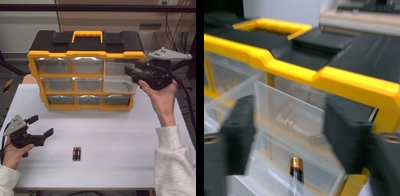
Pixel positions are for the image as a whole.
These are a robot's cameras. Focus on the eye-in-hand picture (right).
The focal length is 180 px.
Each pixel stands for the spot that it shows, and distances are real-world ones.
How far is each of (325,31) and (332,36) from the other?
0.029 meters

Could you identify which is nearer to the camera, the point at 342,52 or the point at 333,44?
the point at 342,52

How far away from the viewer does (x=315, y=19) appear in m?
1.261

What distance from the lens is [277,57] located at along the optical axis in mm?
198

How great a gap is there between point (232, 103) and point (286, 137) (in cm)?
7.5

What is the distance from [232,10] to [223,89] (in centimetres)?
143.4

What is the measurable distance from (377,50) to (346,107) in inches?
5.93

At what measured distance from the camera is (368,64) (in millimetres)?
179

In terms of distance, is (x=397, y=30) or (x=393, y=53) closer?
(x=393, y=53)

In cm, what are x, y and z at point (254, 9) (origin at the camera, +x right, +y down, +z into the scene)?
(-36.0, -68.3, 132.2)

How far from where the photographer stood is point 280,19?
1.315 m

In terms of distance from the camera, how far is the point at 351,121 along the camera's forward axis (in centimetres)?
7.7

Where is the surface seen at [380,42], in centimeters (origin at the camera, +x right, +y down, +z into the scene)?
(9.7, -7.0, 23.9)

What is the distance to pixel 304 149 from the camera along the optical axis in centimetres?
19.8

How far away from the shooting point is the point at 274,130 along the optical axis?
0.213m

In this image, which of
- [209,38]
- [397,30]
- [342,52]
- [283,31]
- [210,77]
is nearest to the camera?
[342,52]

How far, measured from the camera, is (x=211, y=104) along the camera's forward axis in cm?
14.5
